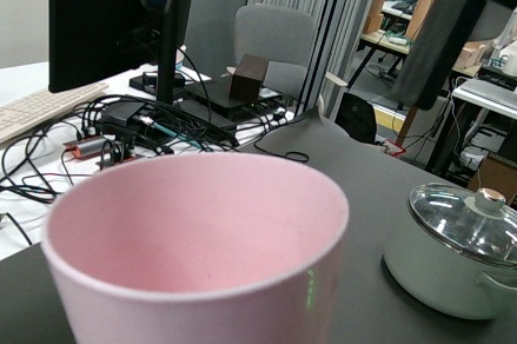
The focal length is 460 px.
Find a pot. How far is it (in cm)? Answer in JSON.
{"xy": [465, 252], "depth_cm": 69.1}
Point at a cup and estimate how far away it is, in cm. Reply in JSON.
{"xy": [199, 297], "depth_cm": 7.5}
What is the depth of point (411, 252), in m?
0.764
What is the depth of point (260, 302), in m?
0.078
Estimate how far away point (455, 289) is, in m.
0.725
